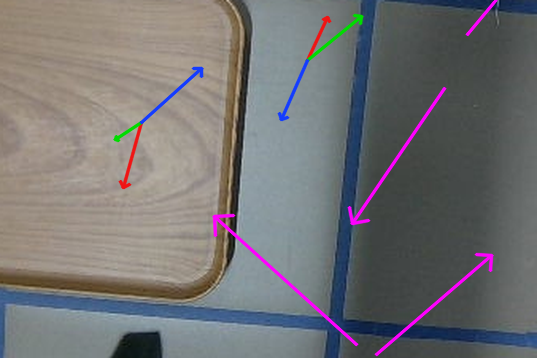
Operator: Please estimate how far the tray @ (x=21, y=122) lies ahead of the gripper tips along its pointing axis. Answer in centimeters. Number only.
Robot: 34.7
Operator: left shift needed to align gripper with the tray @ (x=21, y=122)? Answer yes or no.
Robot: Yes
